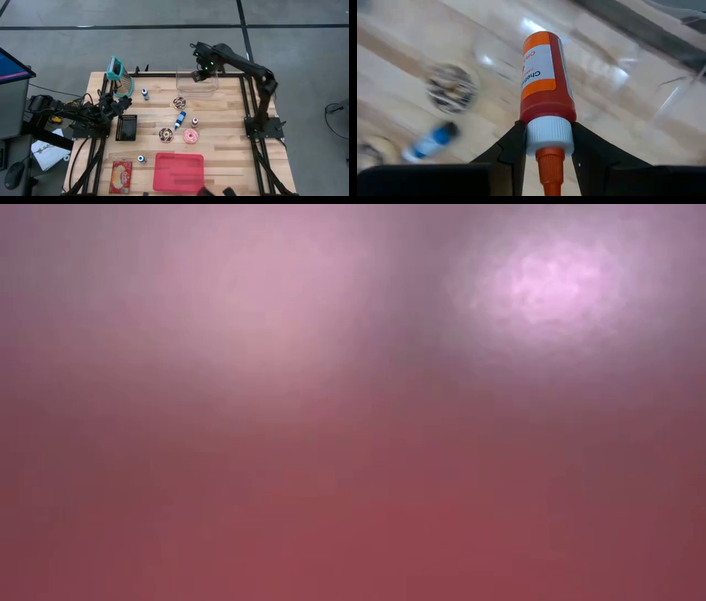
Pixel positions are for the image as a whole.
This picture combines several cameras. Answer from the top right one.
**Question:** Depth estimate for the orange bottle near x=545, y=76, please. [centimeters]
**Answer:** 11.1 cm

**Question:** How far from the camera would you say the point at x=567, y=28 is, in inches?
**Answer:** 10.0 in

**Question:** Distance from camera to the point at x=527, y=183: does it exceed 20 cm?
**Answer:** yes

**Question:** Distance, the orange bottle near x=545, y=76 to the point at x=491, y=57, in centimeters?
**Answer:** 18.7 cm

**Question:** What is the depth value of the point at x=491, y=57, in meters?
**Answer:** 0.276 m

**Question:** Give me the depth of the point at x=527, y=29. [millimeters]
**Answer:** 261 mm

